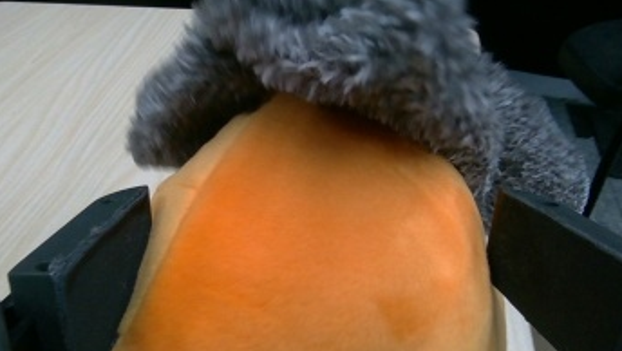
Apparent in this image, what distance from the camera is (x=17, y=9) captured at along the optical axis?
1.529ft

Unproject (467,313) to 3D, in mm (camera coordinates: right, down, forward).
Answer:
(30, 27, 78)

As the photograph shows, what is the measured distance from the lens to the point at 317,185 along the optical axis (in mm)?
79

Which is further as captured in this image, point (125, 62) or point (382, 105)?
point (125, 62)

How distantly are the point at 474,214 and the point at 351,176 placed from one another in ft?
0.100

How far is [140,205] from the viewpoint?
0.272 feet

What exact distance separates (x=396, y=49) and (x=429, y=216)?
35mm

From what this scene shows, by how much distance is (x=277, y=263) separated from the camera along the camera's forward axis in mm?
73

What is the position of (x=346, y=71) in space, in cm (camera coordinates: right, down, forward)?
(0.7, -2.1, 8.2)

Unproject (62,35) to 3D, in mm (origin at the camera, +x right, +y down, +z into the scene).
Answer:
(-275, -155, 415)

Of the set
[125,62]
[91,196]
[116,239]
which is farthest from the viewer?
[125,62]

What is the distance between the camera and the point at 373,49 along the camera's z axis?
82 millimetres

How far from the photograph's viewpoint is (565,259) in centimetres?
7.7

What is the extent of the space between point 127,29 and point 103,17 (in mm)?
52

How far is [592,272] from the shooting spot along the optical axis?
7.1 cm

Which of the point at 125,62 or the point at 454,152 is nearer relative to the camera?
the point at 454,152

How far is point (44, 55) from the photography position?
0.385 metres

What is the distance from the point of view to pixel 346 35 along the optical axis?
0.082 m

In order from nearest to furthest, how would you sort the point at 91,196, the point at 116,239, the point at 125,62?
the point at 116,239 < the point at 91,196 < the point at 125,62

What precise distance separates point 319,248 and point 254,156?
0.023 m

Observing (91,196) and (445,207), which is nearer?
(445,207)
